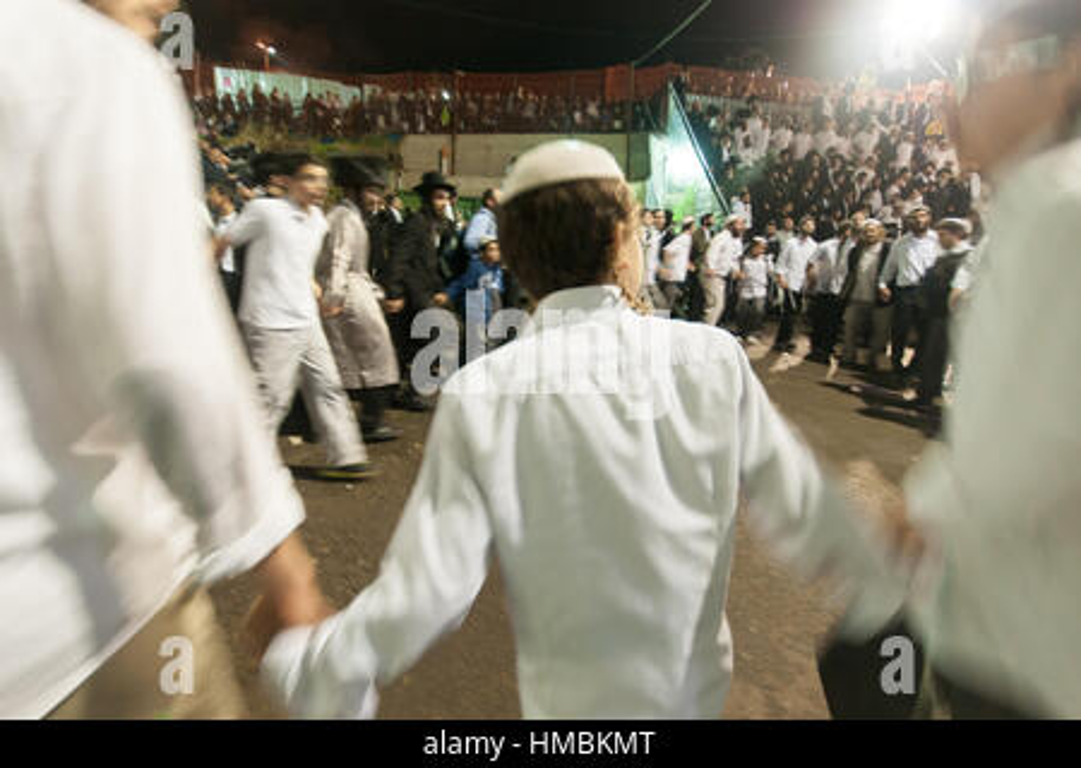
the shirt cuff at <255, 534> depth from viewpoint - 85.5 cm.
Euclidean the shirt cuff at <255, 534>–the eyeglasses at <1007, 63> - 99.2 cm.
range to the white kippah at <558, 166> - 117.5 cm.
the eyeglasses at <1007, 63> depth estimate - 100.5 cm.
camera range to the white shirt sleeve at <399, 589> - 106.1 cm.
depth reading for the white sleeve of foreground arm at <157, 308> - 75.8 cm.
